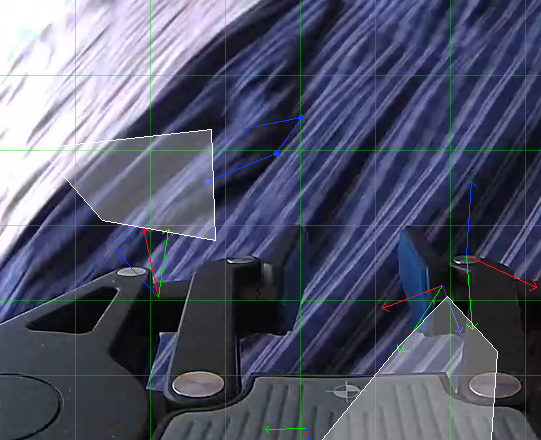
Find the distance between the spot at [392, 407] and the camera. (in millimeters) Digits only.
59
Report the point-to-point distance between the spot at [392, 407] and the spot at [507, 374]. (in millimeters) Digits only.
17
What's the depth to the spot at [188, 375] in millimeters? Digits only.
69
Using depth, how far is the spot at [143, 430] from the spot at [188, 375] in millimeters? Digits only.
13
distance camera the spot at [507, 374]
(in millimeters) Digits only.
61
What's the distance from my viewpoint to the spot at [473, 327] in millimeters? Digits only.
74
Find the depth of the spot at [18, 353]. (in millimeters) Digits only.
70
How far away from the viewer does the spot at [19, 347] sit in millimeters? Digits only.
72
